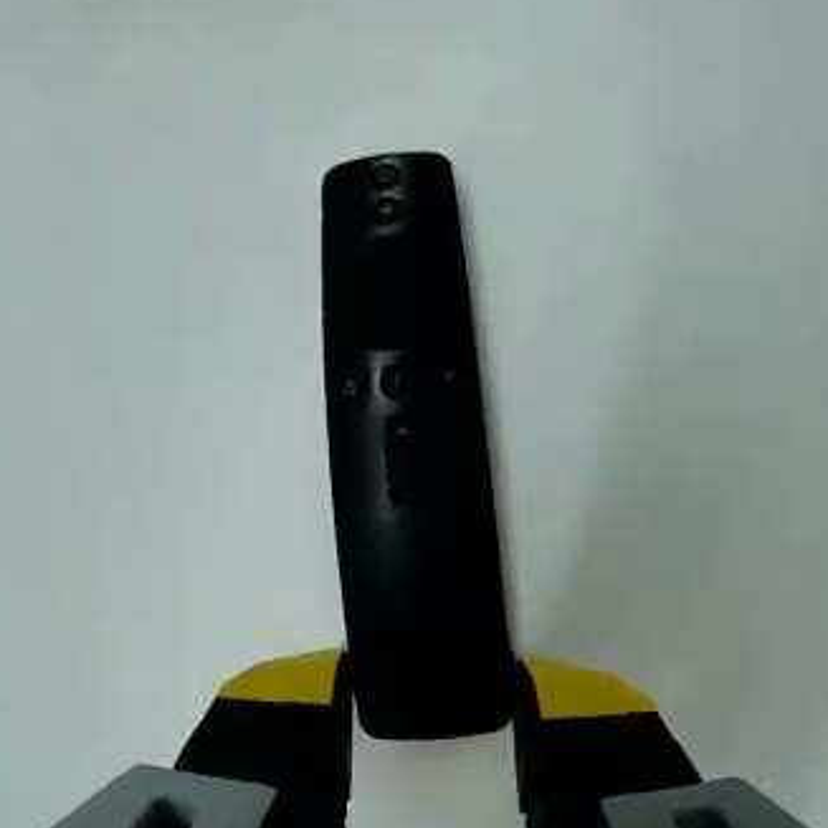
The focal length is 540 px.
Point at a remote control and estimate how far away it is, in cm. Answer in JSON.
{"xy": [411, 439], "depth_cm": 11.3}
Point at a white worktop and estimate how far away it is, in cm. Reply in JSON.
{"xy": [796, 246], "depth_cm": 14.9}
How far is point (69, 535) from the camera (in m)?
0.139
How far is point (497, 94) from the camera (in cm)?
16.6
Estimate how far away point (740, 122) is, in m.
0.161
